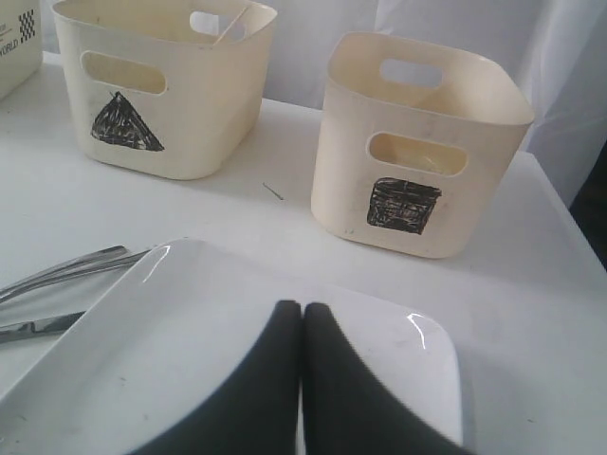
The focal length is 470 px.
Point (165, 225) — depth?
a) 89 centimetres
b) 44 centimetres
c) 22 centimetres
b
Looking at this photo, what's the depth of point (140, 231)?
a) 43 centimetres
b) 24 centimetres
a
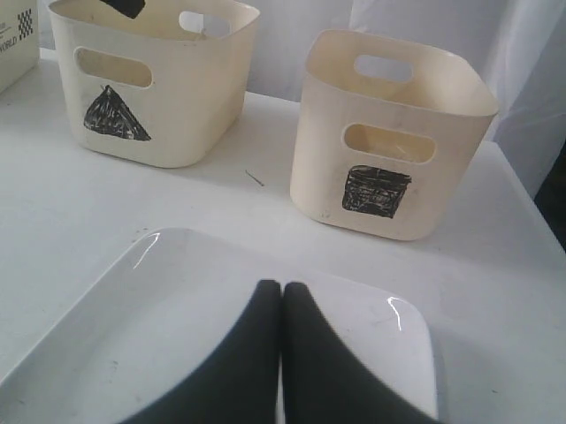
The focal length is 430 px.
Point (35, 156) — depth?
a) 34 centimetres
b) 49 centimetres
b
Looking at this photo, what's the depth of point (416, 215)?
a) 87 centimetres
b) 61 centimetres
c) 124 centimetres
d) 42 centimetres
d
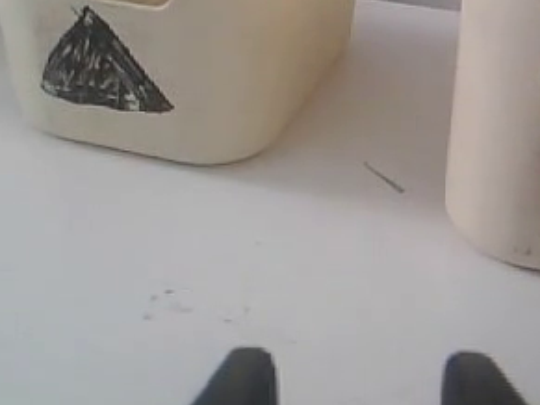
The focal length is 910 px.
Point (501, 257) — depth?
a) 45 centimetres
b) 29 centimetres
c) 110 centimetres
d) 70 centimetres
a
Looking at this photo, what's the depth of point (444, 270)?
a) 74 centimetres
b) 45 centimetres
b
